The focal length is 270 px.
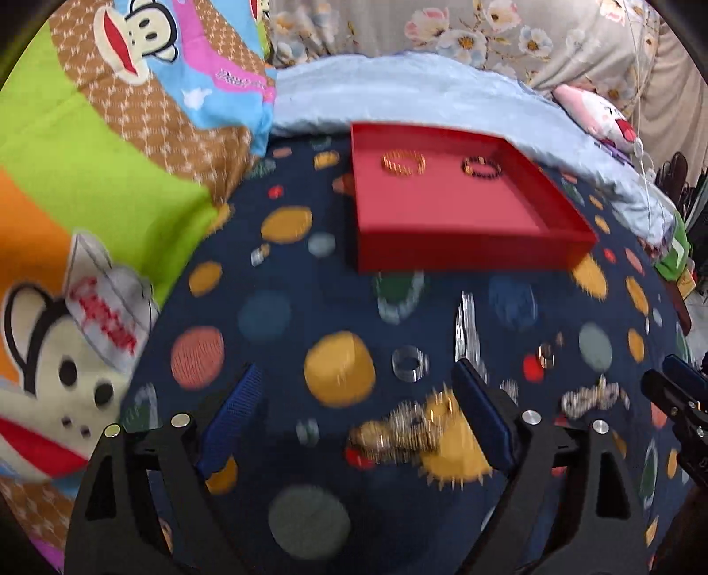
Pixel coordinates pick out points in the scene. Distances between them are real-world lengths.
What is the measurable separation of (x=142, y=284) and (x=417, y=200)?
0.288m

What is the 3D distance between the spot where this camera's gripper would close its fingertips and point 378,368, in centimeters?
4.9

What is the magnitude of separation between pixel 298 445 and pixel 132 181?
0.264m

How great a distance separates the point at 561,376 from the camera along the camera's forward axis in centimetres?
16.1

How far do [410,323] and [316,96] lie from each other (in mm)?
487

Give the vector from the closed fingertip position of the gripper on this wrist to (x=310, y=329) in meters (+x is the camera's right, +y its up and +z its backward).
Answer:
(-0.030, 0.005, -0.059)

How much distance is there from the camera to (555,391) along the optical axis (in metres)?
0.155

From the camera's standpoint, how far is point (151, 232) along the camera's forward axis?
0.189 meters

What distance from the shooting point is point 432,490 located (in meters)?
0.123

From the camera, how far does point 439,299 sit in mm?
206

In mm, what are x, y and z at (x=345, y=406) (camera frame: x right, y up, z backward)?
(-5, -74, -157)

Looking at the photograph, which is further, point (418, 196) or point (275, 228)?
point (418, 196)

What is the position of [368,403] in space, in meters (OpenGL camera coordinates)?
(0.009, -0.072, -0.159)

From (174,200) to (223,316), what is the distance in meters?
0.135

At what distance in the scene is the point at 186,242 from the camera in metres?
0.241

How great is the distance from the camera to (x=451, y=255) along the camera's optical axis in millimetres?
209

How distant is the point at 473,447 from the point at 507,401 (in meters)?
0.090

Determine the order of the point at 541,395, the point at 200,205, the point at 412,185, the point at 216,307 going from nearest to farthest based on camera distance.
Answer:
the point at 541,395 → the point at 216,307 → the point at 200,205 → the point at 412,185

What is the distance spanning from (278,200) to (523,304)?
10.68 inches

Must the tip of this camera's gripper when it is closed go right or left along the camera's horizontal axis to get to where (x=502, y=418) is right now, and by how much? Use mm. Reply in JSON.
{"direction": "right", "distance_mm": 46}

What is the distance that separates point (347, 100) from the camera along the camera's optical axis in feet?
1.388

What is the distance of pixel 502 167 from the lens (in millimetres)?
345

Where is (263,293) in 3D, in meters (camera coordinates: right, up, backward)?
(-0.072, -0.005, -0.209)

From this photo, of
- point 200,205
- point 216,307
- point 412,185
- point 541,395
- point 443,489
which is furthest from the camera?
point 412,185

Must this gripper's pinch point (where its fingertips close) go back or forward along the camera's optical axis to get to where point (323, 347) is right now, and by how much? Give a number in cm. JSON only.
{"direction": "forward", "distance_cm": 5.1}

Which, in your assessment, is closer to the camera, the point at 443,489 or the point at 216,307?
the point at 443,489

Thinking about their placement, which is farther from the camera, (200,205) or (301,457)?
(200,205)
